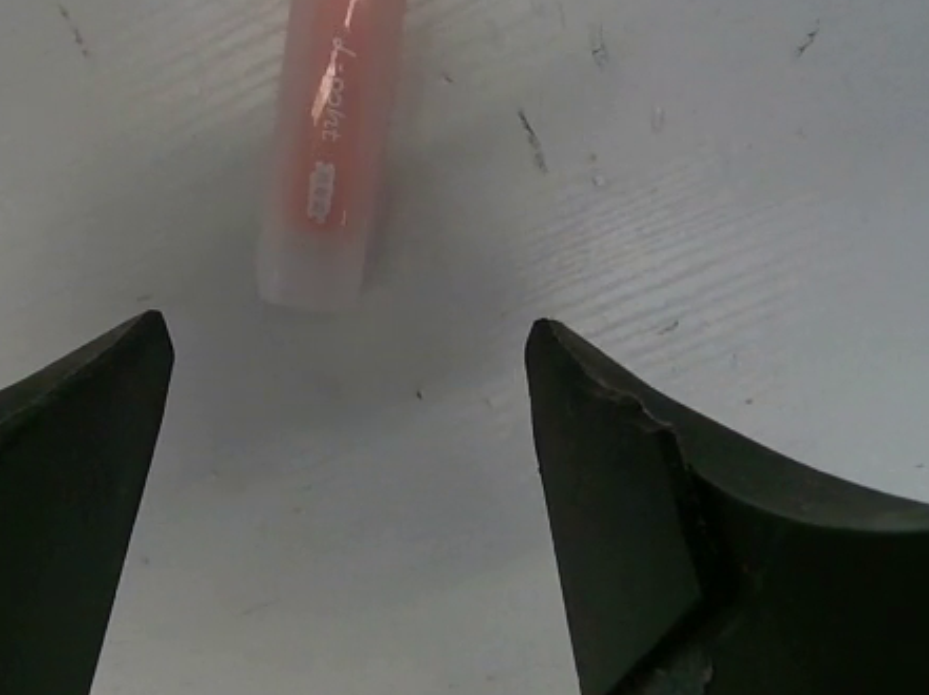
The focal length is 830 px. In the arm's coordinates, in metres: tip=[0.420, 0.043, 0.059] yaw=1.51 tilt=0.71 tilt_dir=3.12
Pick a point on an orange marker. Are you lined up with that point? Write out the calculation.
Orange marker: pixel (342, 57)
Spot straight below the gripper: (361, 287)
Offset right in the picture ≈ -0.004 m
Offset up in the picture ≈ 0.052 m
Picture right, in the arm's axes = (cos(yaw), sin(yaw)) = (cos(1.51), sin(1.51)) = (0.061, 0.998)
Picture up, in the arm's axes = (-sin(yaw), cos(yaw)) = (-0.998, 0.061)
Move = offset right × picture right + offset up × picture up = -0.004 × (0.061, 0.998) + 0.052 × (-0.998, 0.061) = (-0.052, -0.001) m
Target = tip + move = (0.420, 0.043) + (-0.052, -0.001) = (0.368, 0.042) m
Distance to move = √((-0.052)² + (-0.001)²) = 0.052 m
Lined up (within 0.02 m)? 0.052 ≥ 0.02, so no
